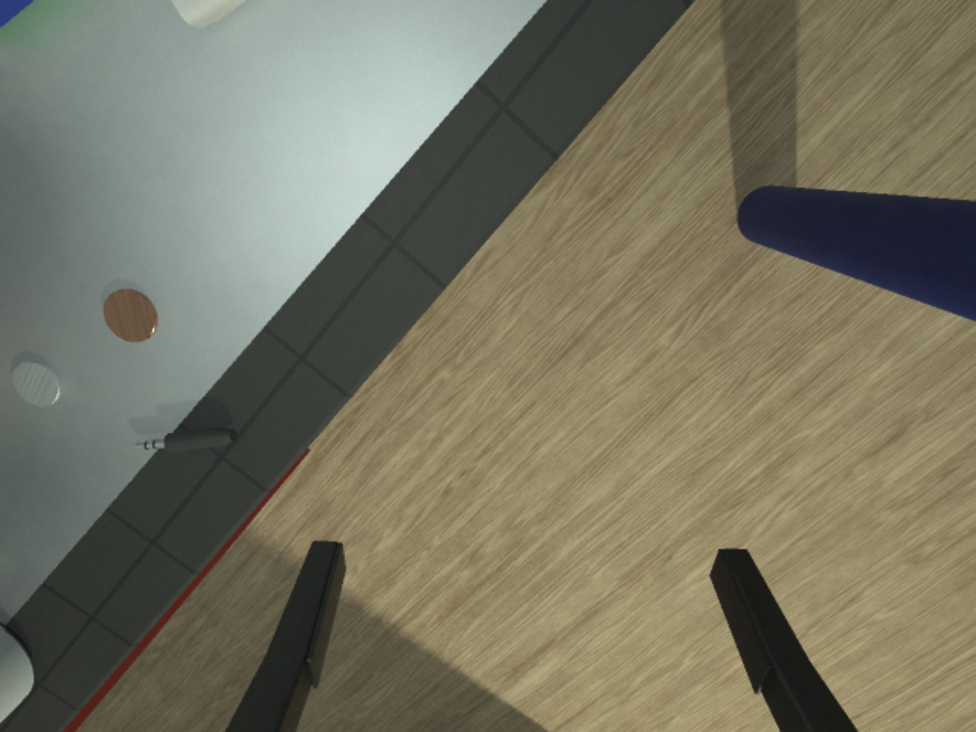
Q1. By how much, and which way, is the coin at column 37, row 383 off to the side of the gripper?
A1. left by 180 mm

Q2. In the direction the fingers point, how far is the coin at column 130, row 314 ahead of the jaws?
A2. 101 mm

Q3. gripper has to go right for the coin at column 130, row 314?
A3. no

